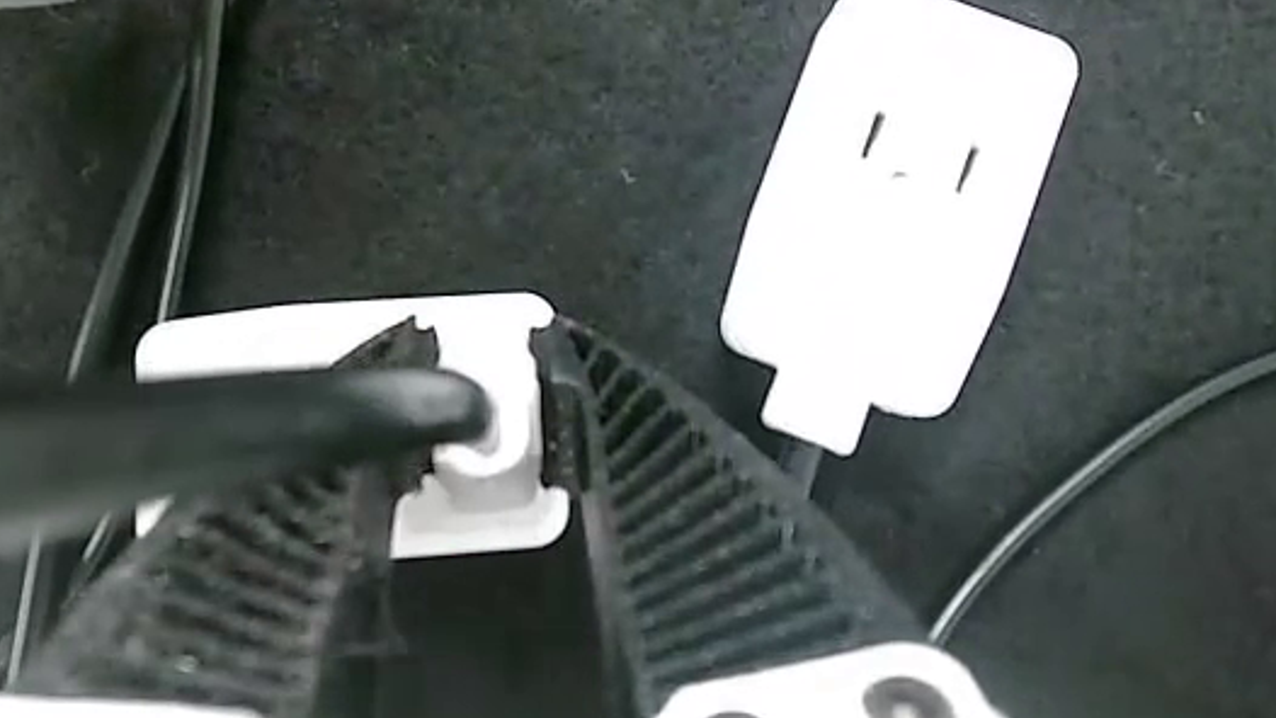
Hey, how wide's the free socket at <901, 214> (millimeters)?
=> 31 millimeters
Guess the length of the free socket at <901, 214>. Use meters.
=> 0.056 meters
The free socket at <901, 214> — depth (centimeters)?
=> 13.0 centimeters
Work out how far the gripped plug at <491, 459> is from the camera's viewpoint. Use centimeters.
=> 12.0 centimeters
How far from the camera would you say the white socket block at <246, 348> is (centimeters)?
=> 12.9 centimeters
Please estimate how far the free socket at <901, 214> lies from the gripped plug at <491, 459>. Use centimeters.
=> 5.5 centimeters
